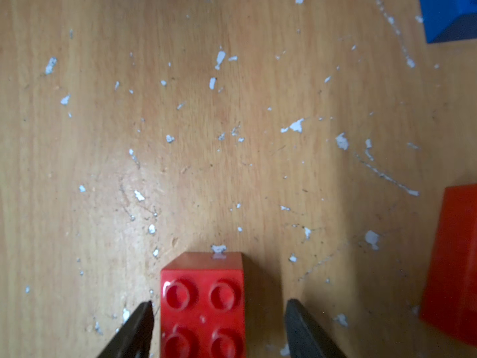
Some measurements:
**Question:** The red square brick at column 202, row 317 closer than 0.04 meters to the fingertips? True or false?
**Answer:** True

